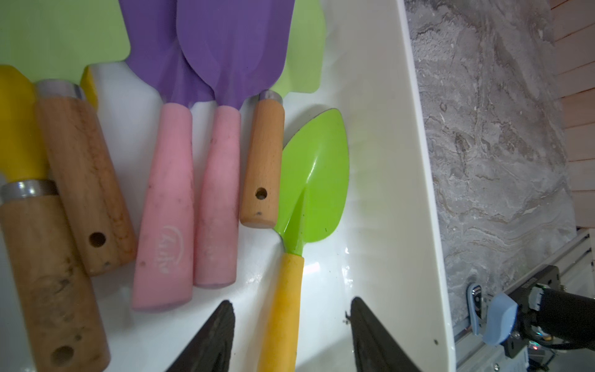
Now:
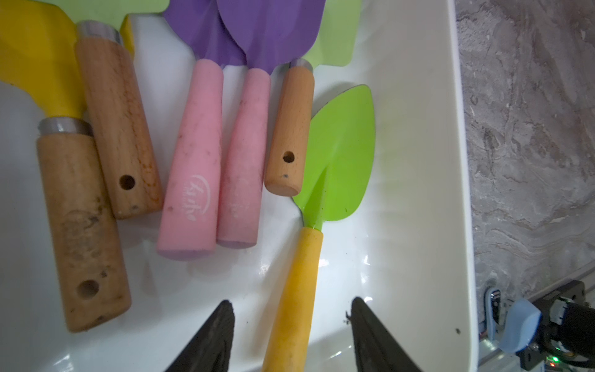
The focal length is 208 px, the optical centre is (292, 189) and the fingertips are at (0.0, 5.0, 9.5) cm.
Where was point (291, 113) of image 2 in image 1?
[262, 148]
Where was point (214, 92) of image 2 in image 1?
[183, 136]
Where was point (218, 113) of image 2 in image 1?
[188, 157]
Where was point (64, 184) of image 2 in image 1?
[30, 250]
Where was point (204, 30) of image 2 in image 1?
[169, 72]
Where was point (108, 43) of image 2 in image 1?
[68, 101]
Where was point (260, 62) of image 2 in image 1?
[228, 99]
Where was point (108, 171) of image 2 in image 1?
[77, 230]
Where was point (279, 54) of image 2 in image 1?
[247, 88]
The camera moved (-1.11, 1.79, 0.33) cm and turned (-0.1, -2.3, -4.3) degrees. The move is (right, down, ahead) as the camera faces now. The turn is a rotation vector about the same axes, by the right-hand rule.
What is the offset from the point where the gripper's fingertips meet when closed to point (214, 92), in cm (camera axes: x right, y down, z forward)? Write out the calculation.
Same point in image 1: (183, 136)
Lens distortion: small, but non-square pixels can throw off triangulation
Depth by eye: about 11.7 cm
Right of the camera: about -4.3 cm
Down from the camera: about -5.1 cm
Offset = (right, down, depth) - fingertips = (-4.3, -5.1, 11.7) - (0.0, 5.0, 9.5) = (-4.3, -10.1, 2.2) cm
Would closing now pinch that exact spot? no
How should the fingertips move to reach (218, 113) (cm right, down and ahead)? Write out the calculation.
Same point in image 1: (188, 157)
Lens distortion: small, but non-square pixels can throw off triangulation
Depth by eye: about 11.6 cm
Right of the camera: about -4.1 cm
Down from the camera: about -4.0 cm
Offset = (right, down, depth) - fingertips = (-4.1, -4.0, 11.6) - (0.0, 5.0, 9.5) = (-4.1, -9.0, 2.1) cm
Would closing now pinch that exact spot? no
